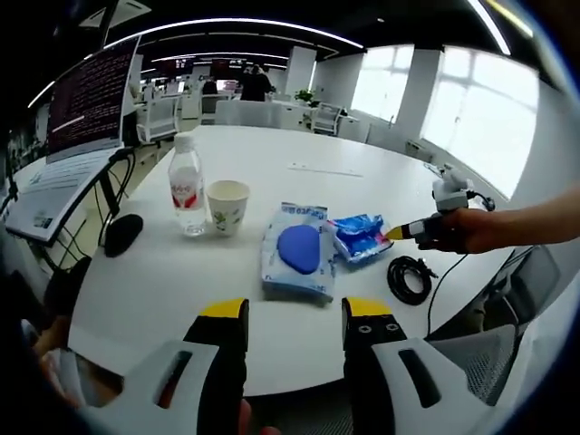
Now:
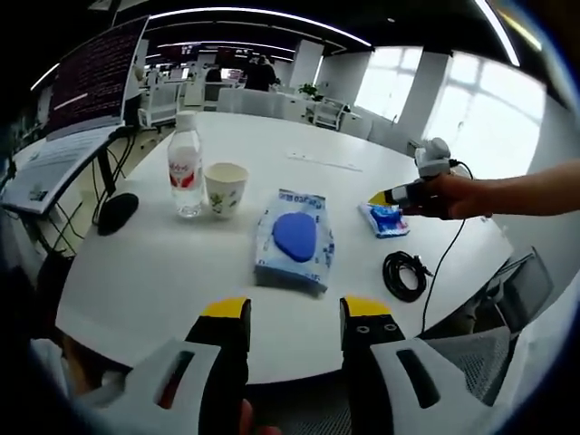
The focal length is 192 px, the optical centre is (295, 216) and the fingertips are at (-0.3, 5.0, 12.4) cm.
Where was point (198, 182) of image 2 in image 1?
[201, 202]
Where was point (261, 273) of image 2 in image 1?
[268, 288]
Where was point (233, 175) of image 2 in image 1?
[235, 193]
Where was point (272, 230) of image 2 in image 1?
[276, 244]
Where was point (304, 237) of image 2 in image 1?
[308, 249]
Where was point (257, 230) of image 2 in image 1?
[262, 245]
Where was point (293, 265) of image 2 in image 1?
[298, 277]
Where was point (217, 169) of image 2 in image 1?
[218, 187]
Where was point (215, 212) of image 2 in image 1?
[219, 230]
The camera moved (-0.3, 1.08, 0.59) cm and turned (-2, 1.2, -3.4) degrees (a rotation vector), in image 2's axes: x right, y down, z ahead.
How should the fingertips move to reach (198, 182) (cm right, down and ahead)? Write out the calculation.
Match in image 1: (201, 202)
Lens distortion: small
Corrected for the turn = (201, 202) rotated by (2, -1.2, 3.4) degrees = (197, 189)
Parallax in y = 189 - 182 = 7 px, too small to triangulate
Depth by eye ≈ 26.9 cm
Right of the camera ≈ -15.0 cm
Down from the camera ≈ -5.3 cm
From the fingertips = (right, down, depth) - fingertips = (-15.0, -5.3, 26.9) - (-0.3, 5.0, 12.4) = (-14.7, -10.3, 14.5) cm
If I closed now, would that point be between the fingertips? no
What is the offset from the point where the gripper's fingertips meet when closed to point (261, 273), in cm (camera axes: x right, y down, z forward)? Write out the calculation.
Match in image 1: (268, 288)
Lens distortion: small
Corrected for the turn = (268, 288) rotated by (2, -1.2, 3.4) degrees = (260, 279)
Parallax in y = 279 - 273 = 6 px, too small to triangulate
Depth by eye ≈ 25.8 cm
Right of the camera ≈ -4.8 cm
Down from the camera ≈ 8.0 cm
From the fingertips = (right, down, depth) - fingertips = (-4.8, 8.0, 25.8) - (-0.3, 5.0, 12.4) = (-4.5, 3.0, 13.4) cm
If I closed now, would that point be between the fingertips? no
